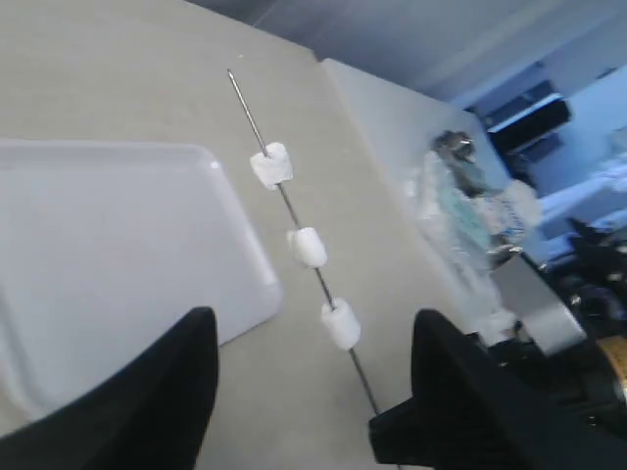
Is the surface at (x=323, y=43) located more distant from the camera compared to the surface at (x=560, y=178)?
no

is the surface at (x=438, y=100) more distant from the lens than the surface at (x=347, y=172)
yes

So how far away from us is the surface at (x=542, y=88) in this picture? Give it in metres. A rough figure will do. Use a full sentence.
The distance from the camera to the surface at (x=542, y=88) is 4.9 m.

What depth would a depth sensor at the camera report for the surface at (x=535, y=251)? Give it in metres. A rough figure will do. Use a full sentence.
From the look of it, the surface at (x=535, y=251) is 1.7 m from the camera.

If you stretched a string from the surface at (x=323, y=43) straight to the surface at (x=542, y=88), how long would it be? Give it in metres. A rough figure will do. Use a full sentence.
As the crow flies, the surface at (x=323, y=43) to the surface at (x=542, y=88) is 4.5 m.

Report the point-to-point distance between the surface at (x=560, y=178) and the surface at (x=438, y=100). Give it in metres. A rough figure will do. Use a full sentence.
Measured in 3D, the distance from the surface at (x=560, y=178) to the surface at (x=438, y=100) is 4.0 m.

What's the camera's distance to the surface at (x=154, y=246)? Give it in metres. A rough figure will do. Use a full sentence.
The depth of the surface at (x=154, y=246) is 0.4 m.

